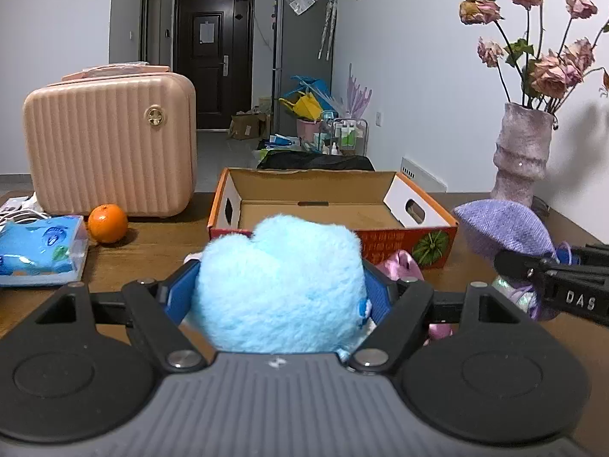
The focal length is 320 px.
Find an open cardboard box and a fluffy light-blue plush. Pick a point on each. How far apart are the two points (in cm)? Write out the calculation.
Open cardboard box: at (323, 208), depth ≈ 59.4 cm
Fluffy light-blue plush: at (281, 285), depth ≈ 11.6 cm
Difference across the image ≈ 8.1 cm
Depth difference = 59.4 − 11.6 = 47.8 cm
Total distance = √(difference across the image² + depth difference²) = √(8.1² + 47.8²) = 48.5 cm
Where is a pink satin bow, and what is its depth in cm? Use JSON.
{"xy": [405, 263], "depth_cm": 29.2}
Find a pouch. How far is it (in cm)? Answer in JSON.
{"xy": [503, 230], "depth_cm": 18.8}
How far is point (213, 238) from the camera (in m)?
0.366
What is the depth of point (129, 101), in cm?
43.2
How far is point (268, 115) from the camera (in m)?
4.301
